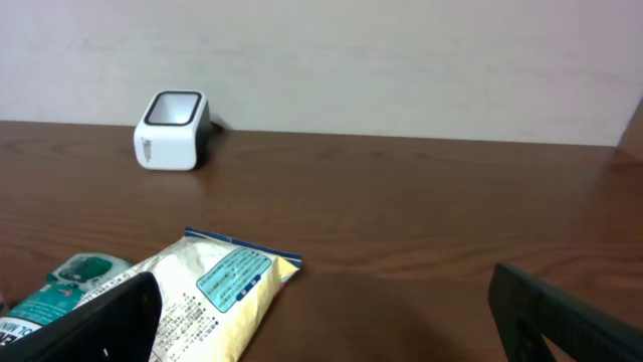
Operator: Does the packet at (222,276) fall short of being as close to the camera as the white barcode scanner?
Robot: no
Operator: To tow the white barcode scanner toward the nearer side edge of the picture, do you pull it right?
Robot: no
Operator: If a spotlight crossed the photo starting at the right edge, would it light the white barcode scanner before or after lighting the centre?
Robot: after
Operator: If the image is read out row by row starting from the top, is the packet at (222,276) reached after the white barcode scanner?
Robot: yes
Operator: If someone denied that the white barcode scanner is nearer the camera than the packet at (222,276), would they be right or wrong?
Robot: right
